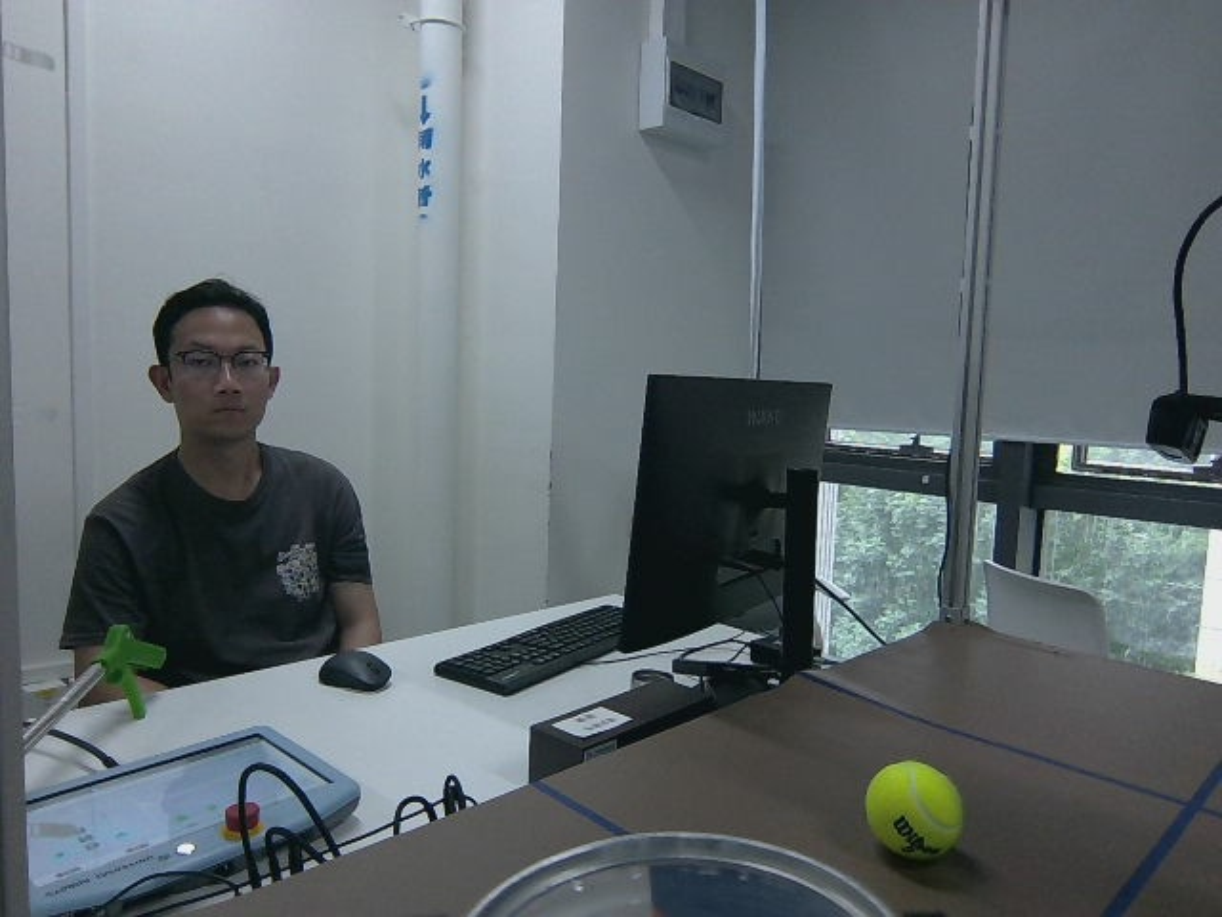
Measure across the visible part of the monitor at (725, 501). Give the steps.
Real size ~ 31.7 cm
Edges: (718, 621), (734, 379)
Size in the image = sqrt((734 - 718)**2 + (621 - 379)**2) = 243 px
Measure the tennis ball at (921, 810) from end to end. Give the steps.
Real size ~ 6.8 cm
Edges: (865, 810), (963, 810)
Size in the image = 963 - 865 = 98 px
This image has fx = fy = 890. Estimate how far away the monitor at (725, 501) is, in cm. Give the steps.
Distance = focal length * real size / size in the image = 890 * 31.7 / 243 = 116.1 cm
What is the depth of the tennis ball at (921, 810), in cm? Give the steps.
Distance = focal length * real size / size in the image = 890 * 6.8 / 98 = 61.8 cm
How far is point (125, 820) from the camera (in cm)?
79.8
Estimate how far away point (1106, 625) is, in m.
1.813
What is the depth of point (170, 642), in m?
1.411
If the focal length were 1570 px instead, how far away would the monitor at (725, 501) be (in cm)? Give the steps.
Distance = focal length * real size / size in the image = 1570 * 31.7 / 243 = 204.8 cm
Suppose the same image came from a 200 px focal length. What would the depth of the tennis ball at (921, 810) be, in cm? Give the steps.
Distance = focal length * real size / size in the image = 200 * 6.8 / 98 = 13.9 cm
